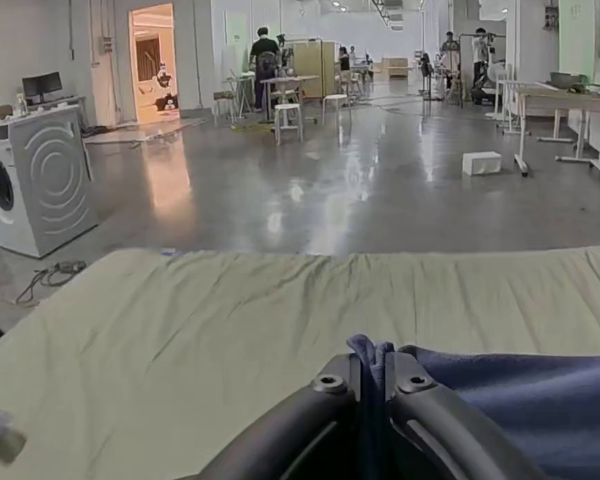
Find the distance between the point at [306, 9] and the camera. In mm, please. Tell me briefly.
The z-distance from the camera to the point at [306, 9] is 6598mm.
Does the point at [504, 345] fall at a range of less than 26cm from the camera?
No.
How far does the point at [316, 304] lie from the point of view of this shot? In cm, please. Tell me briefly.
From the viewpoint of this photo, the point at [316, 304] is 86.1cm away.
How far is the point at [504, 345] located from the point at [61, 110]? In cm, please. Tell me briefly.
The segment joining the point at [504, 345] and the point at [61, 110] has a length of 260.0cm.
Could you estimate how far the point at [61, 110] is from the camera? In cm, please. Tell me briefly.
The camera is separated from the point at [61, 110] by 213.7cm.
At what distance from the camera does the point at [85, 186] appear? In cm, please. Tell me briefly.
From the viewpoint of this photo, the point at [85, 186] is 243.6cm away.
